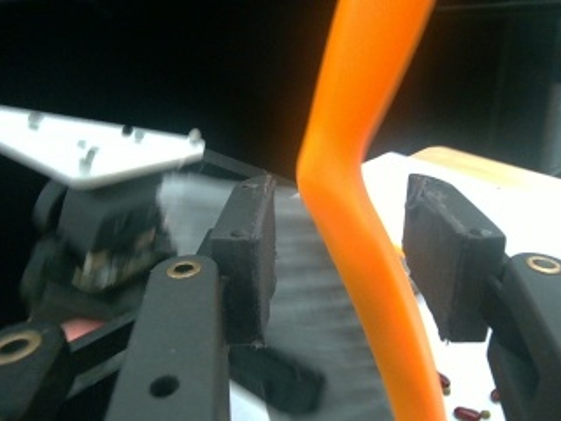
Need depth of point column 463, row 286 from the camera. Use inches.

2.8 inches

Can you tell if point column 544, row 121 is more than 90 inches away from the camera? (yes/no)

No

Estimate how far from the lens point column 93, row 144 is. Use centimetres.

16.3 centimetres

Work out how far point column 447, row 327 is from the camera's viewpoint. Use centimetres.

7.6 centimetres

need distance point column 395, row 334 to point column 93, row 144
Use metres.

0.140 metres

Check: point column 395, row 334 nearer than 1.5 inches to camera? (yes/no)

No

